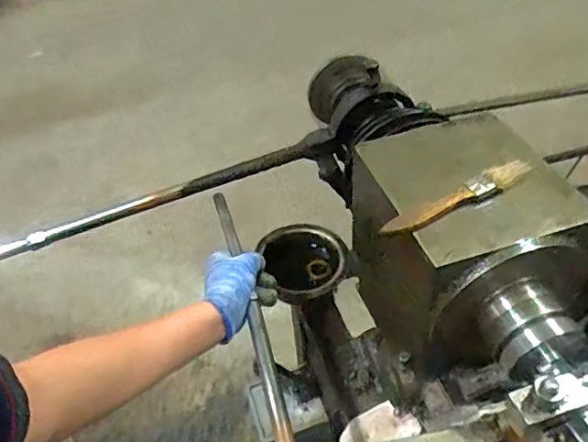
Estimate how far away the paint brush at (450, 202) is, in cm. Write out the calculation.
Opposite edges: (388, 235), (528, 162)
Real span across the line of sight ≈ 13.4 cm
Span in the image = √((528 − 388)² + (235 − 162)²) = 158 px
Focal length ≈ 530 px
Distance = focal length × real span ÷ span in the image = 530 × 13.4 ÷ 158 = 44.9 cm
